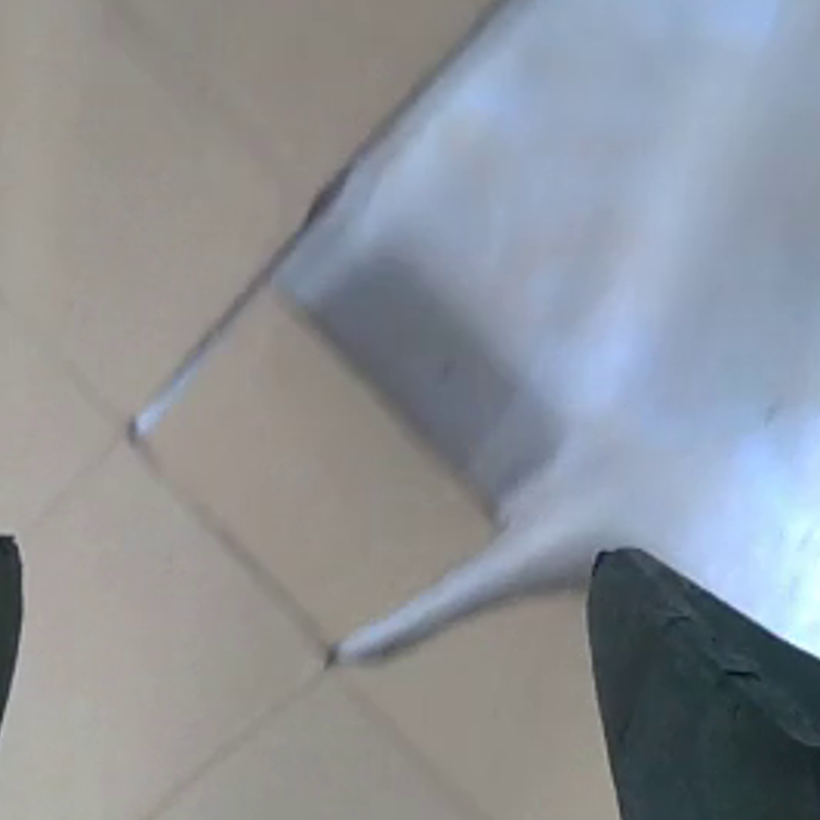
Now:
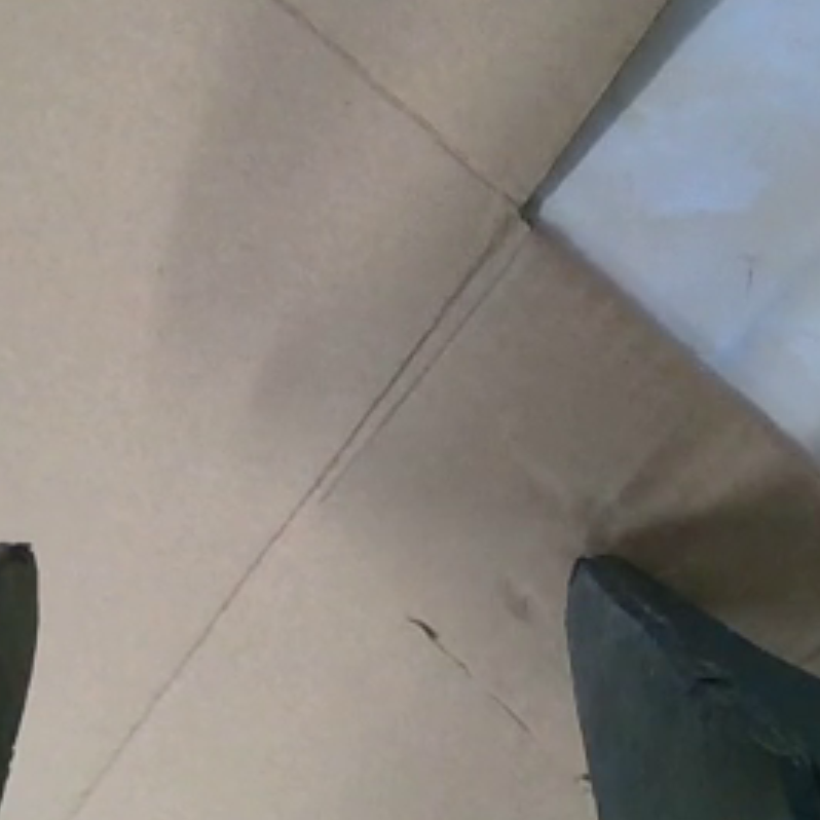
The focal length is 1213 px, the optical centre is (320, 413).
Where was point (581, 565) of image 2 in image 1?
on the gripper
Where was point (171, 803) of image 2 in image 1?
out of view
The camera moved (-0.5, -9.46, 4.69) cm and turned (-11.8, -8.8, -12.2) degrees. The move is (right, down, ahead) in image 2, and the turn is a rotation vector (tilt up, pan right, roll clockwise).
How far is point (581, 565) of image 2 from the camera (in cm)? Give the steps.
Same point in image 1: it moves with the camera, so can't triangulate
Depth ≈ 14.1 cm
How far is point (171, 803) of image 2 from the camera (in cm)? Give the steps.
Same point in image 1: out of view, so can't triangulate
Depth ≈ 22.6 cm
